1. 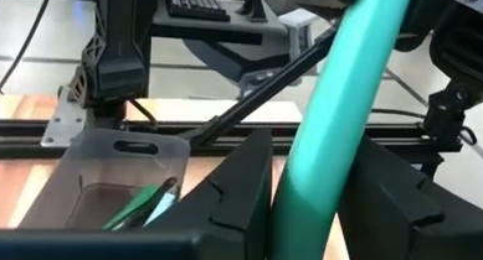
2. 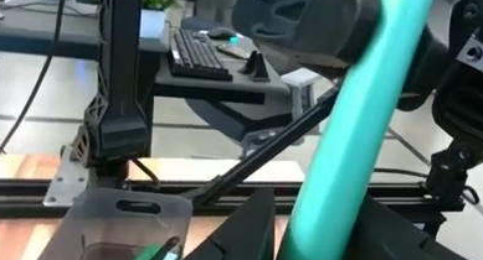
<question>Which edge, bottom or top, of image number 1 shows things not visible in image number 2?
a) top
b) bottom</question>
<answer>b) bottom</answer>
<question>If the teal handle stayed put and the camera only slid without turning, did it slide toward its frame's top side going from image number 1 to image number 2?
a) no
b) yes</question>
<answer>b) yes</answer>
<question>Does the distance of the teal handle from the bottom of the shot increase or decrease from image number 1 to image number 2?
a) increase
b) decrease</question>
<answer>b) decrease</answer>
